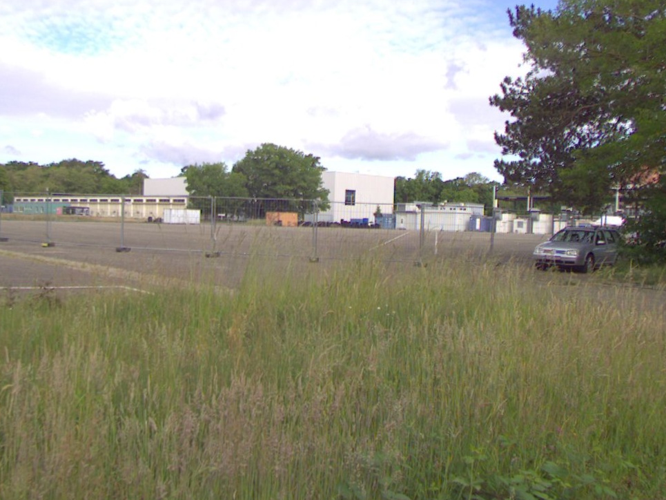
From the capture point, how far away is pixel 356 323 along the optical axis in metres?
5.74

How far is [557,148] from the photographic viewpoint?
98.3 feet

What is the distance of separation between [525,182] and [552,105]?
339 cm

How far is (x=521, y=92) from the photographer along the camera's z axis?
91.2 feet

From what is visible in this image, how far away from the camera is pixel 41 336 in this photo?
5001 mm

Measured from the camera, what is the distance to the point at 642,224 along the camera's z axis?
2110 centimetres

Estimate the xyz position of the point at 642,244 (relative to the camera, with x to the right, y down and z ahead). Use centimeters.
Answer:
(892, -18, 2096)

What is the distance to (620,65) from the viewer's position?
858 inches

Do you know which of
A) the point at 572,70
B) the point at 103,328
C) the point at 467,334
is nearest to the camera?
the point at 103,328

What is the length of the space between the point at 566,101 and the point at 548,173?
2.77 metres

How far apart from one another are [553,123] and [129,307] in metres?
23.0

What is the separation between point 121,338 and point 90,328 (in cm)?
37

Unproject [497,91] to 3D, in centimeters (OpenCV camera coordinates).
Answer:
(655, -614, 2827)

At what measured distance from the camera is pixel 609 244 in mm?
23757

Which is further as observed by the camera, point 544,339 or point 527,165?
point 527,165

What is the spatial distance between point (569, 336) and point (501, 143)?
25.8 m

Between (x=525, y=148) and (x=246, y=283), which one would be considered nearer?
(x=246, y=283)

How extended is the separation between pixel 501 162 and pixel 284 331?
23025mm

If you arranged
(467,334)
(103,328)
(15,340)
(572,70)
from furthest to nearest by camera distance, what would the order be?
(572,70) → (467,334) → (103,328) → (15,340)

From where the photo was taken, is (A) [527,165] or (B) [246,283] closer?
(B) [246,283]

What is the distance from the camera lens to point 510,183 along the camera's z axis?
28358 mm

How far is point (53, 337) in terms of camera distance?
4923mm

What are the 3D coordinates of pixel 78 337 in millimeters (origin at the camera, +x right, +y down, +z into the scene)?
(-2008, 666, 5243)
